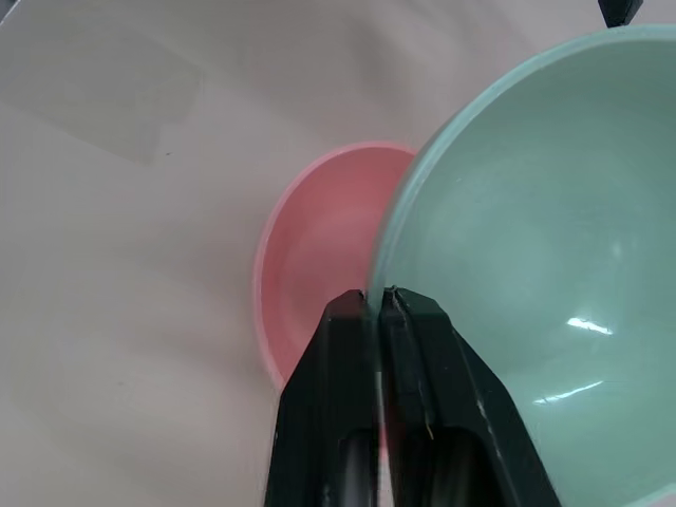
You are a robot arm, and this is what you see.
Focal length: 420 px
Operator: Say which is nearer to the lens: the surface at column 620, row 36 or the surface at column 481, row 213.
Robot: The surface at column 620, row 36
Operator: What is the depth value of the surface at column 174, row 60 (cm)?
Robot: Roughly 21.9 cm
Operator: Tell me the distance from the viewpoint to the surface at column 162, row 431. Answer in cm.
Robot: Roughly 19.3 cm
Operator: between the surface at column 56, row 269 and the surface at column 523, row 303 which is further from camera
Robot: The surface at column 56, row 269
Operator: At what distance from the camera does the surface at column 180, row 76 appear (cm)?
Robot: Roughly 22.0 cm
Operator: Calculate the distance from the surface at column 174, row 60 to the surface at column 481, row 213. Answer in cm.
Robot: Roughly 18.4 cm
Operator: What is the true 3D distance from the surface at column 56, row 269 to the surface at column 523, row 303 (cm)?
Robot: Roughly 19.0 cm
